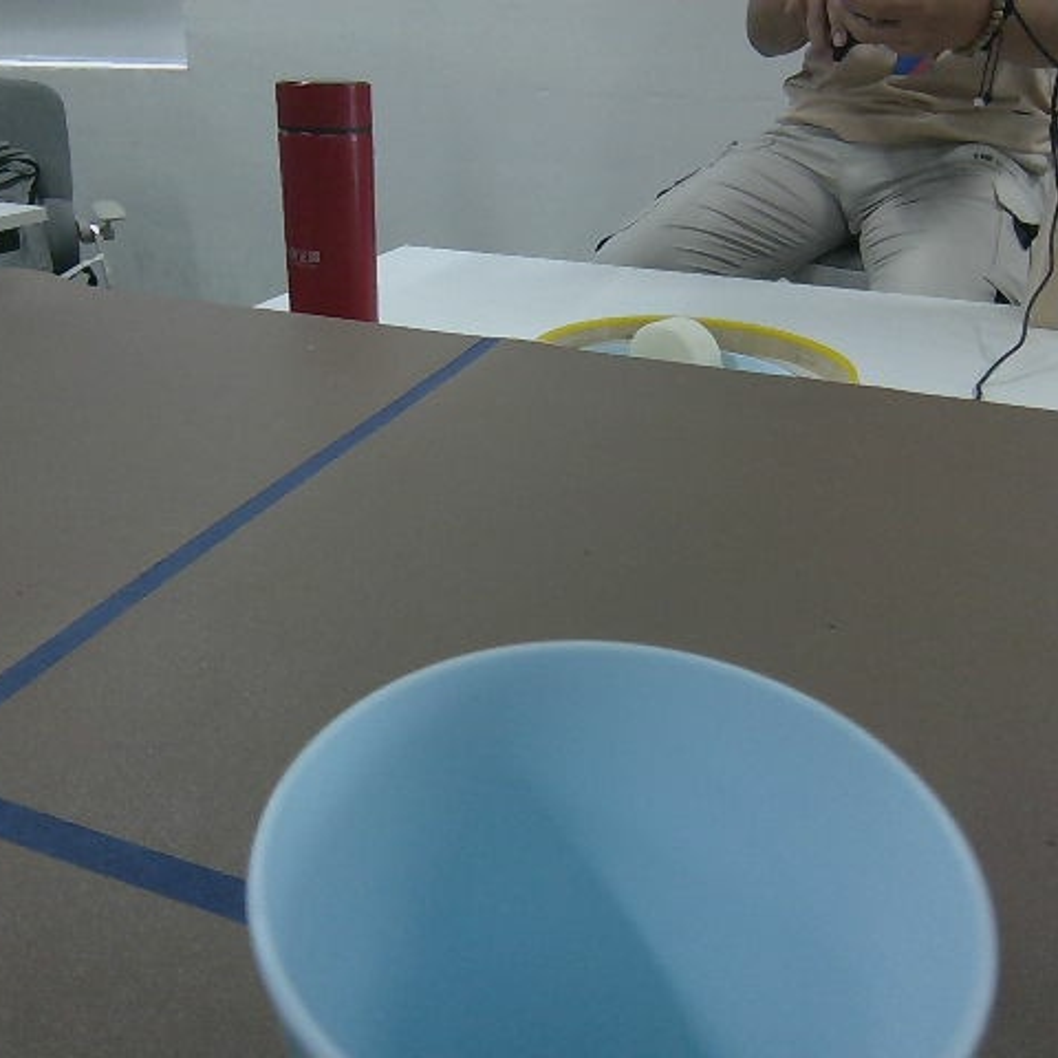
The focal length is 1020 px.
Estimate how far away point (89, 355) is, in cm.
54.6
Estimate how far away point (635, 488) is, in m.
0.400
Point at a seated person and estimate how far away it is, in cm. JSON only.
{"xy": [893, 133], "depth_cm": 134.6}
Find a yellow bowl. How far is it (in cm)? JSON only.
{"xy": [790, 349], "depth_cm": 72.9}
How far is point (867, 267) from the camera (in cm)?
132.6
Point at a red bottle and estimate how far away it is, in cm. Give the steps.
Position in the image: (325, 199)
Endpoints: (282, 203), (372, 199)
Span in pixels = sqrt((372 - 282)^2 + (203 - 199)^2) = 90 px
Actual span ≈ 6.2 cm
Distance = focal length * actual span / span in pixels = 1020 * 6.2 / 90 = 70.3 cm
